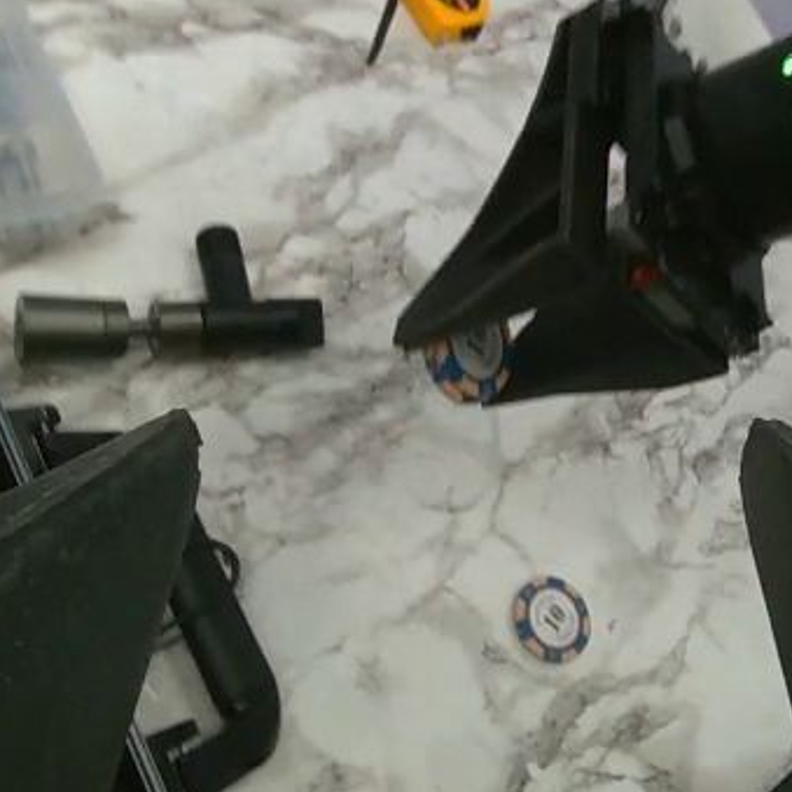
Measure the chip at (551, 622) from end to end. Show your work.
Real size: about 3.9 cm
Edge pixels: (551, 578), (551, 662)
Apparent size = 662 - 578 = 84 px
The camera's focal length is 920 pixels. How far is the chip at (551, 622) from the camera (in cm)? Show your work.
Distance from the camera = focal length * real size / apparent size = 920 * 3.9 / 84 = 42.7 cm
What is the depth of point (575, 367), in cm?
30.9
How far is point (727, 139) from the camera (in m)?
0.255
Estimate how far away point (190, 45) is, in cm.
49.9
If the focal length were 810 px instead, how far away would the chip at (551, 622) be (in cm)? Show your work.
Distance from the camera = focal length * real size / apparent size = 810 * 3.9 / 84 = 37.6 cm
